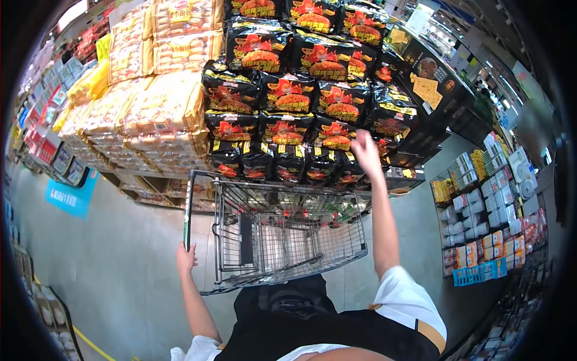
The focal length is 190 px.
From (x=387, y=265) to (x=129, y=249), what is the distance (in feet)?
6.090

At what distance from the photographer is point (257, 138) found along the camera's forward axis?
0.705m

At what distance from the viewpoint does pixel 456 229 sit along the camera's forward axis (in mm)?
1570

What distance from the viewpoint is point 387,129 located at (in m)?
0.612

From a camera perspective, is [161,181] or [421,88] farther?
[161,181]

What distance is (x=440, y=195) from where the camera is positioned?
189.5 cm

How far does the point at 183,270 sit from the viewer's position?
1.550 feet

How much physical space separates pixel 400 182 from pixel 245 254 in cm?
91.3

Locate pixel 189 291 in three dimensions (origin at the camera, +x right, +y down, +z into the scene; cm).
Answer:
(-28.4, 32.5, 41.4)

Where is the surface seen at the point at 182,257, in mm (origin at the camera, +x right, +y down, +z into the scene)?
(-347, 260, 511)

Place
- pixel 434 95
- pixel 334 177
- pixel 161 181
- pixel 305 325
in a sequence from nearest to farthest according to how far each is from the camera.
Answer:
pixel 305 325 < pixel 434 95 < pixel 334 177 < pixel 161 181

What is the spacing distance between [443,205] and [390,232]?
233.8cm

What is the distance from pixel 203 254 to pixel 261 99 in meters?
1.311

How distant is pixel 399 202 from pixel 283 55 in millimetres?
2101

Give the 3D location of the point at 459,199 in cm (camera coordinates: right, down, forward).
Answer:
(216.8, 24.4, 154.6)

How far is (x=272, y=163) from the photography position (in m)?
0.740

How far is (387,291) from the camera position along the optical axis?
11.46 inches

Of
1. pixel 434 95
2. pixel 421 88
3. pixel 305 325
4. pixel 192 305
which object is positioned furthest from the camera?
pixel 421 88

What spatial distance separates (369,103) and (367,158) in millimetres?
216

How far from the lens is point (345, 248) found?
1021 millimetres

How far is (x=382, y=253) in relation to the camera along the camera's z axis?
1.289 ft

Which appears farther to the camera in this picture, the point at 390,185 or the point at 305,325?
the point at 390,185

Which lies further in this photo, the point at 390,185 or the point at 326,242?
the point at 326,242
